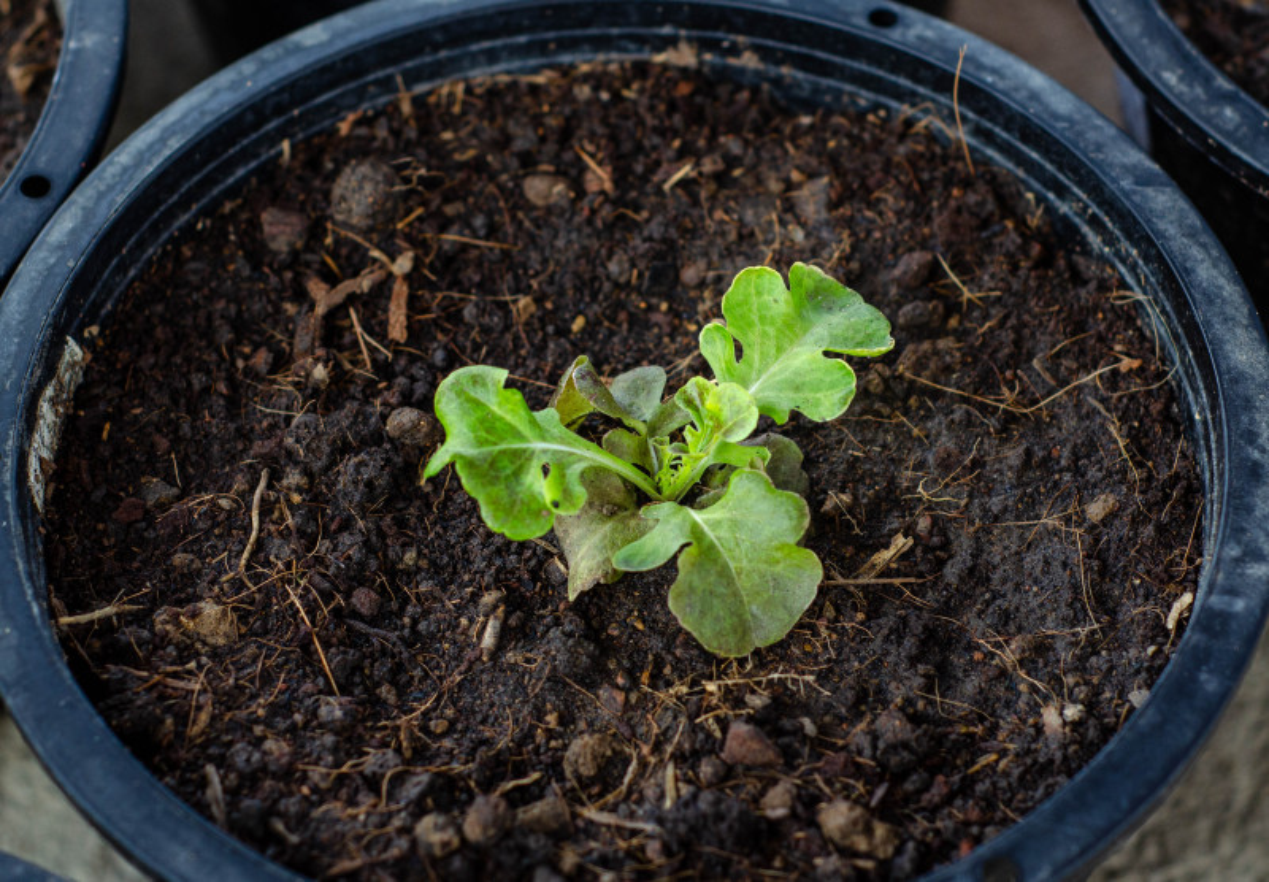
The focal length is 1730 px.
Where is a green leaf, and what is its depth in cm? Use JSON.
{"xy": [514, 454], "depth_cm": 34.0}
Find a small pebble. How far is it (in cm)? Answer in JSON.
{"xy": [857, 830], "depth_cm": 32.2}
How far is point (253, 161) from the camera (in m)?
0.414
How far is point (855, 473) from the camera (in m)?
0.381
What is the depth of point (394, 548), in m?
0.369
